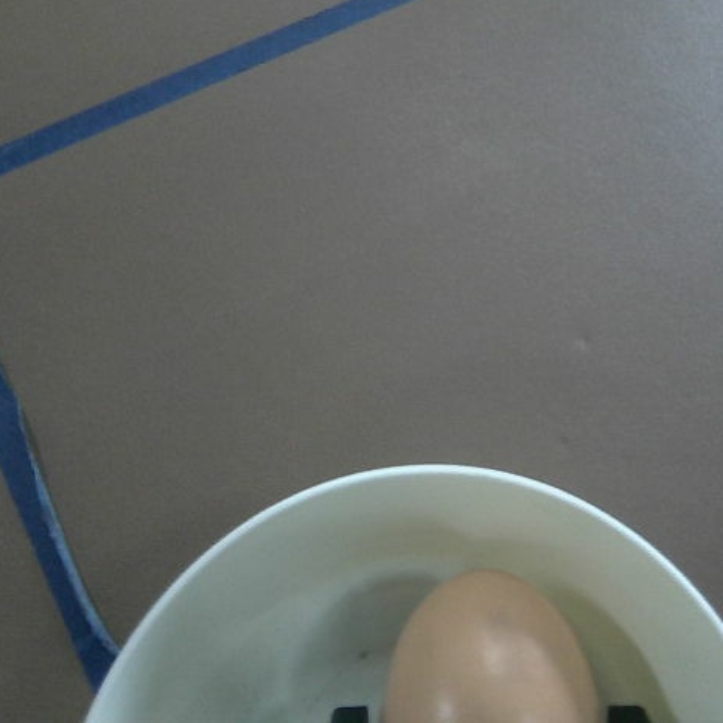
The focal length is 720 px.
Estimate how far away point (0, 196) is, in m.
0.208
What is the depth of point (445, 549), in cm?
16.4
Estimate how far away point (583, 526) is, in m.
0.151
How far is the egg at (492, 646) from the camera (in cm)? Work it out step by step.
Real size ≈ 3.9 cm
Endpoints: (397, 646), (579, 646)
Size in pixels = 579 - 397 = 182 px
Depth = focal length * real size / size in pixels = 720 * 3.9 / 182 = 15.4 cm
